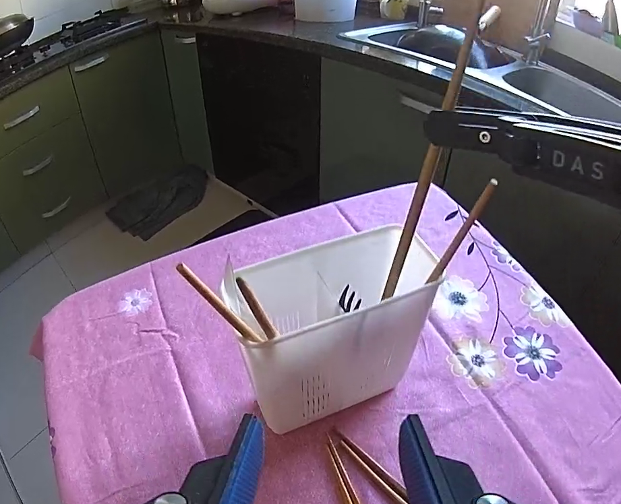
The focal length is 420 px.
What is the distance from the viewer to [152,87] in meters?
1.584

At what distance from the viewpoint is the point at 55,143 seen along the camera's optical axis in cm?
137.9

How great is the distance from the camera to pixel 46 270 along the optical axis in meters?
1.522

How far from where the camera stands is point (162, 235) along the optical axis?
165.6 cm

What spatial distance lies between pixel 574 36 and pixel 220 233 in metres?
1.460

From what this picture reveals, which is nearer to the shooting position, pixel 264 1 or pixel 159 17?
pixel 264 1

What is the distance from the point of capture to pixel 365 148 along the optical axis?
1.069 m

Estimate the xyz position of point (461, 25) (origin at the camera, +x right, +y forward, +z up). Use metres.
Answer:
(0.450, 1.103, 0.733)

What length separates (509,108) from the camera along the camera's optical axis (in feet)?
2.313

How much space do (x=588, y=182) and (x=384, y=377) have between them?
272 millimetres

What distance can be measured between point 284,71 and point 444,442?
3.504ft

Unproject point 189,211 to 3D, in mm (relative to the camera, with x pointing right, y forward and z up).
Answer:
(-525, 1753, 185)

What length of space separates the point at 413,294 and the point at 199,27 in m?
1.361

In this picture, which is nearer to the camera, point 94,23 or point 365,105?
point 365,105

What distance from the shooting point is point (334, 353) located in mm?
271

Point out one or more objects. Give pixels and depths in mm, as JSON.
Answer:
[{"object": "sink", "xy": [557, 86], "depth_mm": 942}, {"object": "pink flowered tablecloth", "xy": [119, 396], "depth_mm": 370}, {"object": "white utensil caddy", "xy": [334, 356], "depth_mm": 275}]

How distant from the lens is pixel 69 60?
1239 millimetres
